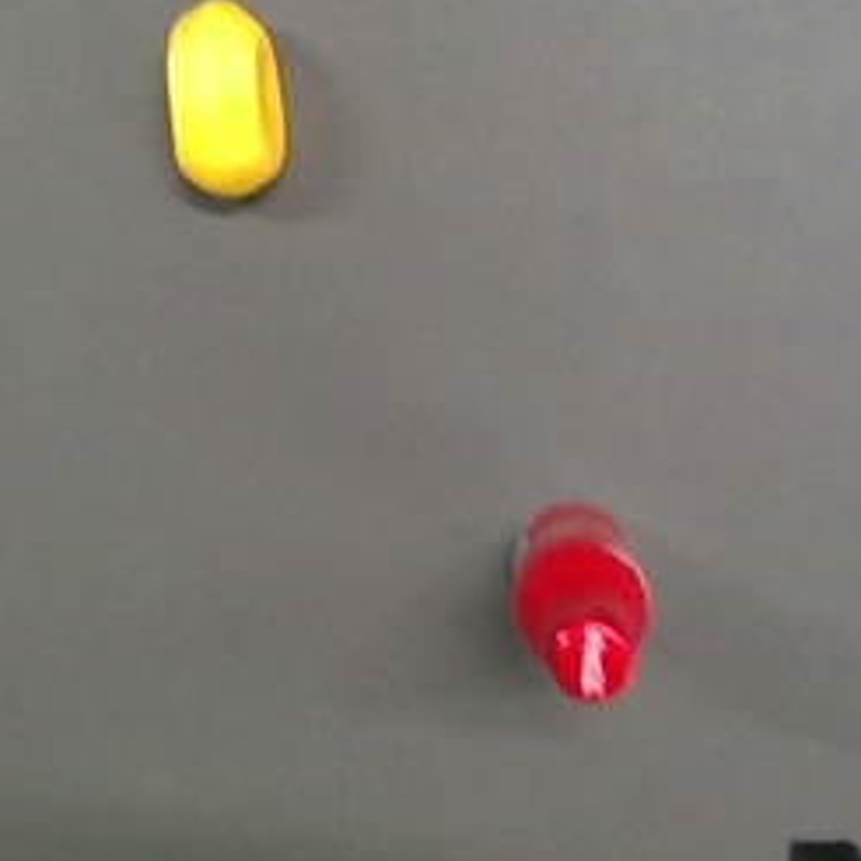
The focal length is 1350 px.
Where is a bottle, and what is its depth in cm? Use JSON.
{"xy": [579, 586], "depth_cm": 47.3}
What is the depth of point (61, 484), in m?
0.620
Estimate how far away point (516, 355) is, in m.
0.611
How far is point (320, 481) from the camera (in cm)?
61.7
